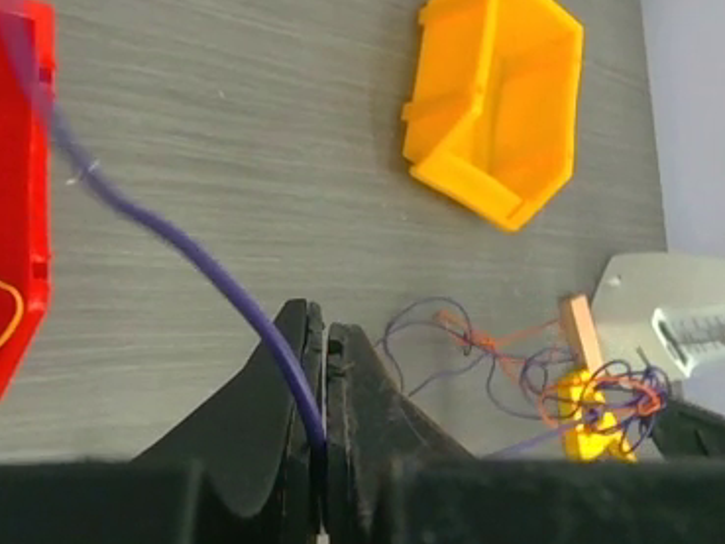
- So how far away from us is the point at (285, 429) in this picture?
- The depth is 9.0 centimetres.
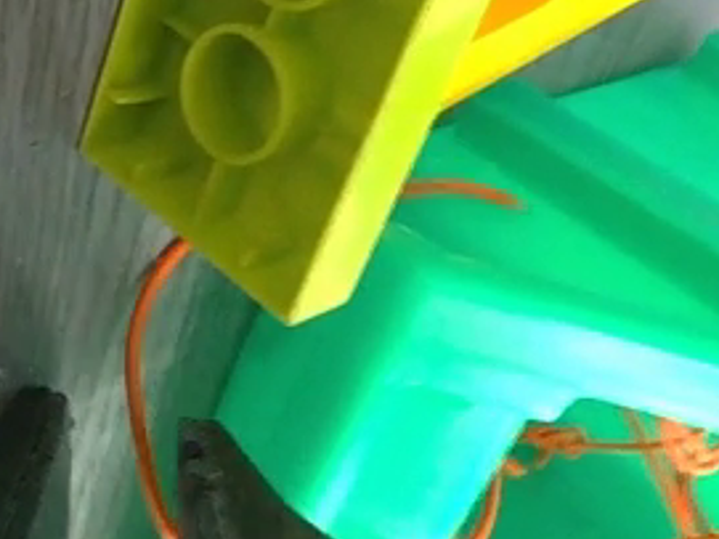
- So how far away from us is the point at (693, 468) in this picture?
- The depth is 27.1 centimetres.
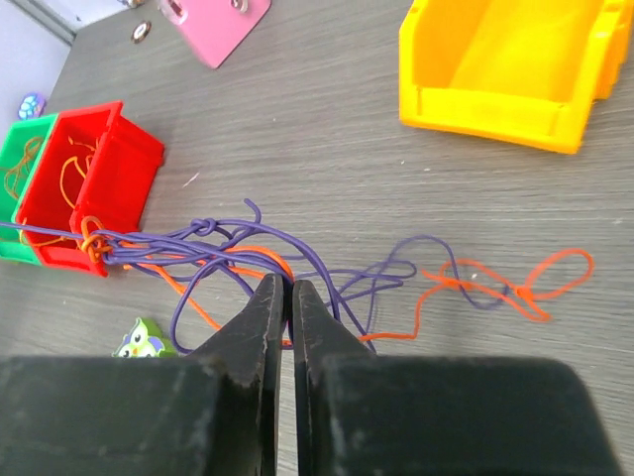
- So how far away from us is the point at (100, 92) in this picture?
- The depth is 63.9 centimetres.
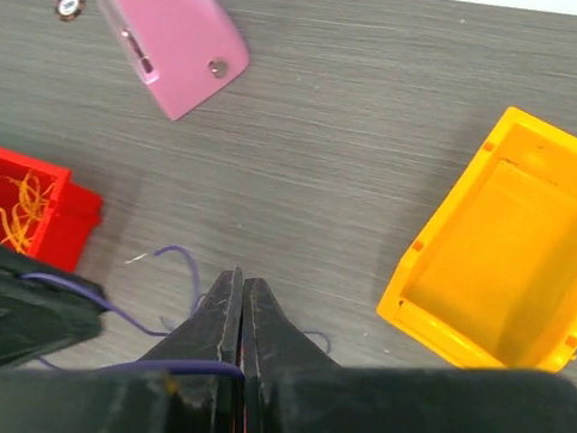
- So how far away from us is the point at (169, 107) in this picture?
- The depth is 51.7 centimetres.
